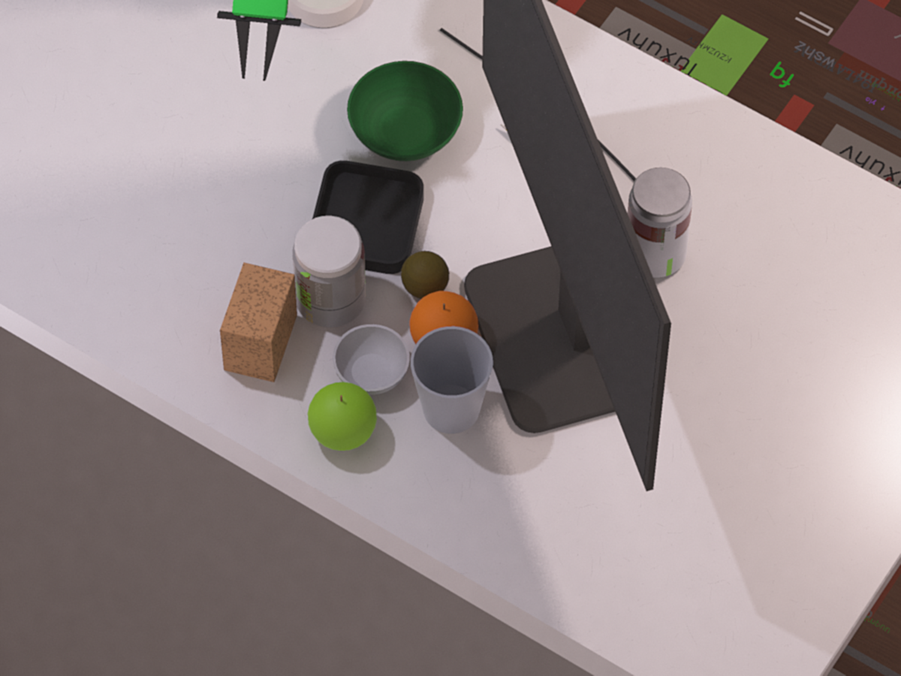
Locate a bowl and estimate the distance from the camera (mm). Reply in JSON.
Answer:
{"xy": [372, 358], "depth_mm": 4108}

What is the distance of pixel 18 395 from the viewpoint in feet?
12.07

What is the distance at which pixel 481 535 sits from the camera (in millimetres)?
4004

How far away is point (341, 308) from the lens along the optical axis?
13.433ft

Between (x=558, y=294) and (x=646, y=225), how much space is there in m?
0.14

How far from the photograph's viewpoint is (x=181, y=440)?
3525mm

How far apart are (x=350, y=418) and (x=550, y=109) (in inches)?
16.67

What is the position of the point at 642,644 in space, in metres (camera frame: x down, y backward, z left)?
(0.324, -3.940, -0.203)

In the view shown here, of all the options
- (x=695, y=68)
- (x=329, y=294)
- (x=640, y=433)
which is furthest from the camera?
(x=695, y=68)

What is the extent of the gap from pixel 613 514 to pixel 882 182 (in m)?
0.53

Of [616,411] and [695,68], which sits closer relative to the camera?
[616,411]

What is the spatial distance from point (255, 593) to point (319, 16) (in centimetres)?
86.4

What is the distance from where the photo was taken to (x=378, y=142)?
167.27 inches

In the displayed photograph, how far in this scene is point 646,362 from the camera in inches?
145.49

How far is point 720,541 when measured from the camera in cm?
400.2

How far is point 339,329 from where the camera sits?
13.556 ft

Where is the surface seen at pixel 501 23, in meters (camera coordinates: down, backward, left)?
(-0.335, -3.959, -0.055)

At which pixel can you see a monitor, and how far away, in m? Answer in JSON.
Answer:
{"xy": [594, 276], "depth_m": 3.836}

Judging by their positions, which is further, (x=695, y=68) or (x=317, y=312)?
(x=695, y=68)
